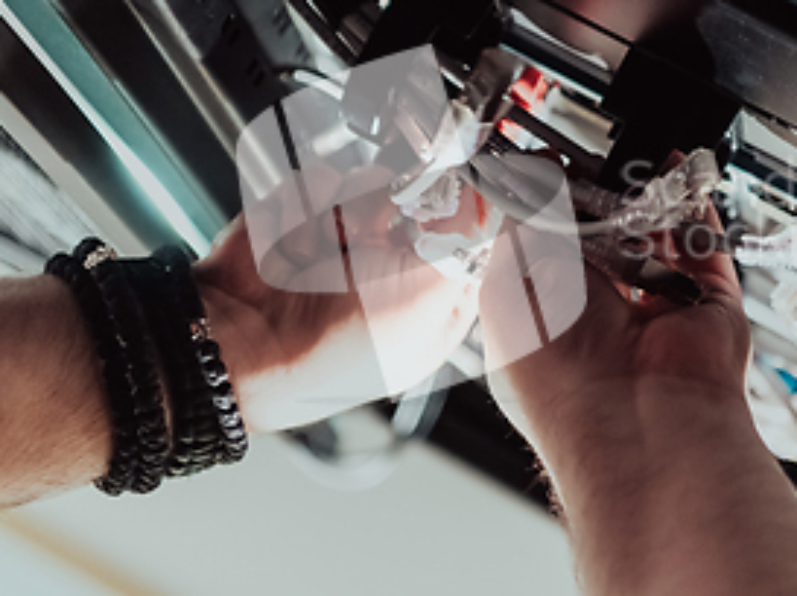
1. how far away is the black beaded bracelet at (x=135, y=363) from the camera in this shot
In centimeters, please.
39.9 cm
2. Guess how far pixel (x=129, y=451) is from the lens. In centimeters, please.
40.3 cm
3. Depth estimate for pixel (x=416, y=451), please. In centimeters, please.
48.5 cm
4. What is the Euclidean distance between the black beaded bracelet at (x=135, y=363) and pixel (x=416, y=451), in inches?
4.6 in
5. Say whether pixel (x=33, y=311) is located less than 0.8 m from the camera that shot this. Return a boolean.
True
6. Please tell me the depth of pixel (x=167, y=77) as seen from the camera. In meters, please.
0.420 m
